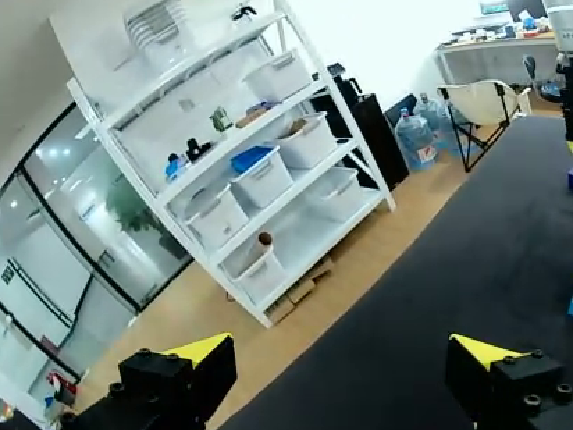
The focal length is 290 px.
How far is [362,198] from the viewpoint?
5.798 ft

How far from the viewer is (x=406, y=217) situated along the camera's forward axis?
5.596 ft

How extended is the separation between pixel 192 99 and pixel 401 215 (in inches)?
58.84

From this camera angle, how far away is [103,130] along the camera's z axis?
110.5cm

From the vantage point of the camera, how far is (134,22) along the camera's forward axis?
3.483 ft

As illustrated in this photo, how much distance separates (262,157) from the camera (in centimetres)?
146.5

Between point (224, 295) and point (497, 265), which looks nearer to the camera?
point (497, 265)

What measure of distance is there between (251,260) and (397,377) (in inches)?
50.85

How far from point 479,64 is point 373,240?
7.319ft

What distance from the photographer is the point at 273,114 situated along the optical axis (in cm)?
142.4

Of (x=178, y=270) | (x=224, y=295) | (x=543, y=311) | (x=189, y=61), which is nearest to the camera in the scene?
(x=543, y=311)

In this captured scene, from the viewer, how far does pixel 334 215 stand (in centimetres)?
173.8

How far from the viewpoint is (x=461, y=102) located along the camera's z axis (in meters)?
1.40

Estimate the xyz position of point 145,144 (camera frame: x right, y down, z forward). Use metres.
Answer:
(-0.854, -0.422, 1.573)

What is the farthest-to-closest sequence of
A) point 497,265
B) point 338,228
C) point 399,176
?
point 399,176 > point 338,228 > point 497,265

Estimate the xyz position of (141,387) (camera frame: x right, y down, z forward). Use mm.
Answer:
(-45, 48, 68)

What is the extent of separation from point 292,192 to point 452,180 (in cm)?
109.1

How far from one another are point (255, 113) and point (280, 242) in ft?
2.84

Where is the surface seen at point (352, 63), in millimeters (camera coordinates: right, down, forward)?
(467, -1191, 2028)

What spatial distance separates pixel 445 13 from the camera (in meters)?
2.11

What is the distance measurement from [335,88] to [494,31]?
1642mm

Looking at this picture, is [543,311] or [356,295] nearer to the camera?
[543,311]

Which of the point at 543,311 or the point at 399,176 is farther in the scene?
the point at 399,176
